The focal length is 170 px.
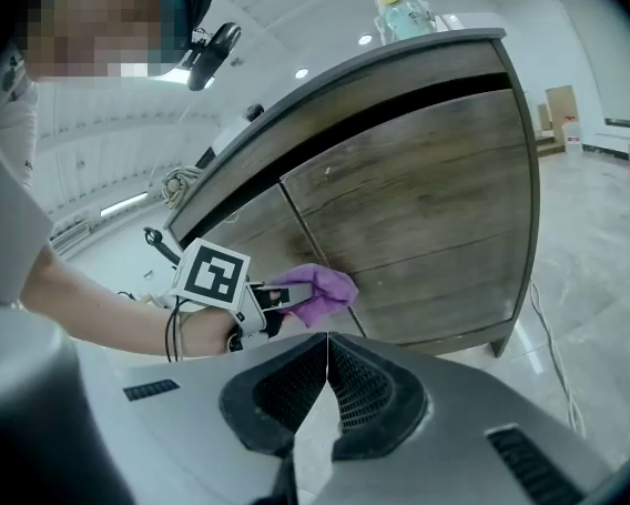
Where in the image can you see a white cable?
(555, 357)

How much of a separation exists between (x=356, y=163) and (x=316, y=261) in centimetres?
17.5

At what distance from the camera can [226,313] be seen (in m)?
0.18

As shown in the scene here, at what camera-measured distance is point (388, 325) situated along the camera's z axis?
0.34 metres

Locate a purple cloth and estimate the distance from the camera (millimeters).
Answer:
[326, 288], 280 millimeters

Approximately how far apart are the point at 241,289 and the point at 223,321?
0.05m

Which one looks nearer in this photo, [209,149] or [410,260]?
[410,260]

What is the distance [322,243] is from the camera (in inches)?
11.16

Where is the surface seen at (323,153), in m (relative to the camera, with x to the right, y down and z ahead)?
(0.010, -0.135, 0.210)

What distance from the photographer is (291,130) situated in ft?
0.66

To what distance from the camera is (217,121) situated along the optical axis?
8.640ft

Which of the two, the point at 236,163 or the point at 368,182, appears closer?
the point at 368,182

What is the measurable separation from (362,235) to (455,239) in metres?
0.15

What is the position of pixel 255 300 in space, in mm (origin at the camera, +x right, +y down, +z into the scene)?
(-71, 56, 191)

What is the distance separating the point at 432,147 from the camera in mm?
162

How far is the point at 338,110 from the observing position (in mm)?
172

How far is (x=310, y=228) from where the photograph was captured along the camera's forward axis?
10.82 inches

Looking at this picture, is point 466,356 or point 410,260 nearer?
point 410,260

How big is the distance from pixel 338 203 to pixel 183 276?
0.22 m
